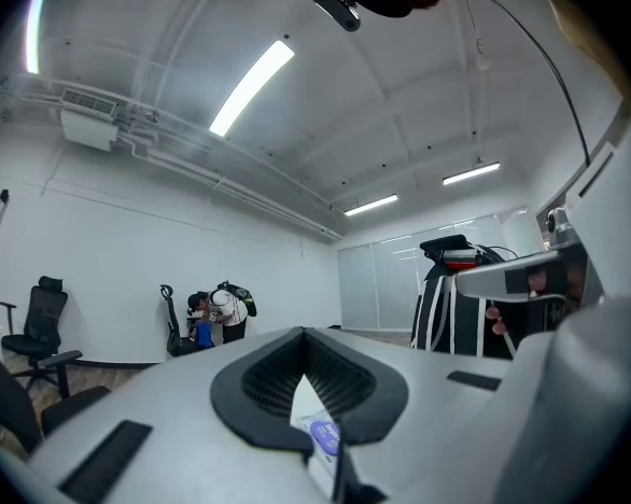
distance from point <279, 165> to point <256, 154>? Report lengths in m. roughly 0.594 m
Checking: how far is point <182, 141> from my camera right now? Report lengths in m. Roughly 1.689 m.
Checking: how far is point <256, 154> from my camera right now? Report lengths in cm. 288.6 cm or so.
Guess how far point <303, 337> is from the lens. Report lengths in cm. 10.2 cm or so.
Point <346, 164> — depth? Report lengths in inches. It's roughly 142.1 in from the lens.
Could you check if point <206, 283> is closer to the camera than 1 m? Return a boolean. False
